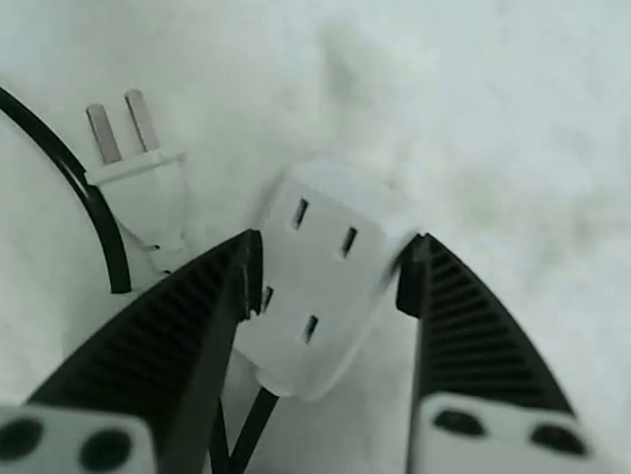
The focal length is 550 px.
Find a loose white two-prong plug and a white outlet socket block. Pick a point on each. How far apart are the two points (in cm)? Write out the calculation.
Loose white two-prong plug: at (134, 169), depth ≈ 15.4 cm
White outlet socket block: at (327, 268), depth ≈ 13.6 cm
Difference across the image ≈ 5.7 cm
Depth difference = 15.4 - 13.6 = 1.8 cm
Distance = √(difference across the image² + depth difference²) = √(5.7² + 1.8²) = 6.0 cm
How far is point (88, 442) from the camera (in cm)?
7.1
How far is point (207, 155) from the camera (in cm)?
15.0
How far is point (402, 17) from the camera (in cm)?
12.6
